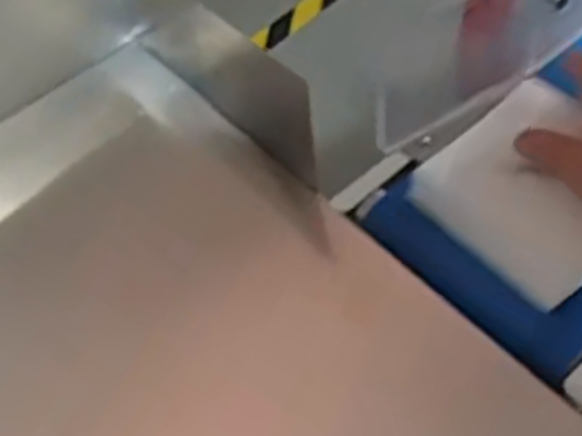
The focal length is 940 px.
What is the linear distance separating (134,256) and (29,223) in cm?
7.5

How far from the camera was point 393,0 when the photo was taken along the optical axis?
1912 mm

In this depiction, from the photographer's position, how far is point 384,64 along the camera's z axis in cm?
200.0

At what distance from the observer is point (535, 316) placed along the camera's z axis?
0.532 metres

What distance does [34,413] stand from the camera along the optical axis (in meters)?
0.697

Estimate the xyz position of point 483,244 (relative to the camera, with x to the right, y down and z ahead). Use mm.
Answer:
(113, 16, 551)

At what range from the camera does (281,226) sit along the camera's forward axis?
665 mm

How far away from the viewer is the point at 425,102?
2021 mm

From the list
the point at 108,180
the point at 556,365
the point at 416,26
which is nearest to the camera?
the point at 556,365

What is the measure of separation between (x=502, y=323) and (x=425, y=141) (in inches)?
5.72

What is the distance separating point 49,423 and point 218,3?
2035 millimetres

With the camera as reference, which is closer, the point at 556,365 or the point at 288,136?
the point at 556,365

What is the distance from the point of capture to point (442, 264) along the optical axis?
0.560 metres

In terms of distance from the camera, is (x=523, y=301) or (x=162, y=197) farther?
(x=162, y=197)

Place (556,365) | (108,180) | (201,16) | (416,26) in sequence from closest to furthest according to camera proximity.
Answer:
(556,365)
(201,16)
(108,180)
(416,26)

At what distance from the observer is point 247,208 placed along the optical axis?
664mm

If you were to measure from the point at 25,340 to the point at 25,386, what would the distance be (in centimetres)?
3.5

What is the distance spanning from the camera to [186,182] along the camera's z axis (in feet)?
2.129

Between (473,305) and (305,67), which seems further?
(305,67)

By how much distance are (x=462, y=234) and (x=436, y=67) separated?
1.480m

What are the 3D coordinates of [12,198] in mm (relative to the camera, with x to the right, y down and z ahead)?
(-216, -15, 741)

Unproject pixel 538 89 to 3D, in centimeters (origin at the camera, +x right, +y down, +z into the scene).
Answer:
(16.0, -8.3, 60.2)

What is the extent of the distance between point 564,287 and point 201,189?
0.835 ft
